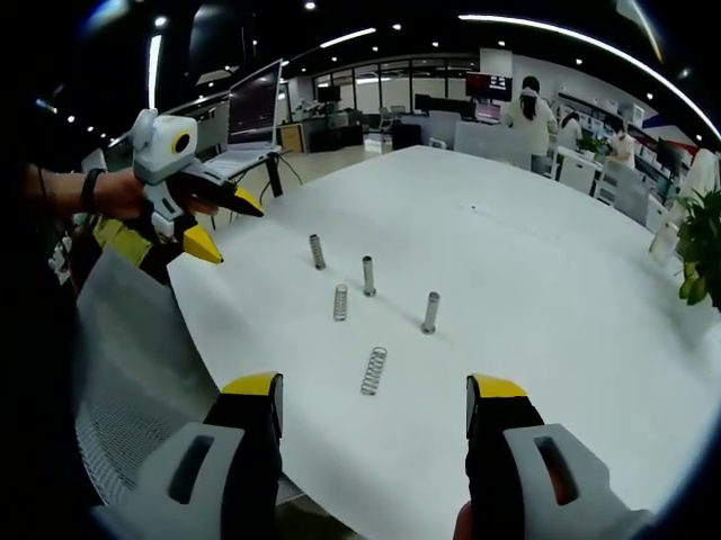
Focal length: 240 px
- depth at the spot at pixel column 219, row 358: 9.8 inches.
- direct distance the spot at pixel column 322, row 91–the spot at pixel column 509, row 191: 196.1 inches.
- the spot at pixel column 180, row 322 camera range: 12.6 inches.
